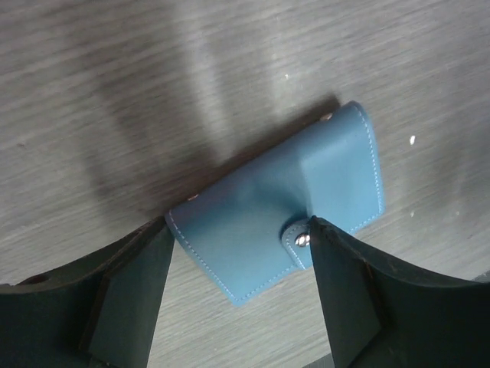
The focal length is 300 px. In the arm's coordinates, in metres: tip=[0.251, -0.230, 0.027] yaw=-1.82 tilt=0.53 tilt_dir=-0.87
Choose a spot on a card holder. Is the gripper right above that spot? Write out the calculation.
Card holder: at (242, 229)
Spot straight below the gripper: (239, 222)
Gap right in the picture: about 0.000 m
Gap up in the picture: about -0.002 m
Picture right, in the arm's axes = (cos(yaw), sin(yaw)) = (cos(-1.82), sin(-1.82)) = (-0.247, -0.969)
Picture up, in the arm's axes = (-sin(yaw), cos(yaw)) = (0.969, -0.247)
Move = gap right * picture right + gap up * picture up = 0.000 * (-0.247, -0.969) + (-0.002) * (0.969, -0.247) = (-0.002, 0.000) m
New position = tip + move = (0.251, -0.230) + (-0.002, 0.000) = (0.249, -0.230) m
Distance to move = sqrt((-0.002)^2 + 0.000^2) = 0.002 m
Lined up (within 0.02 m)? 0.002 < 0.02, so yes
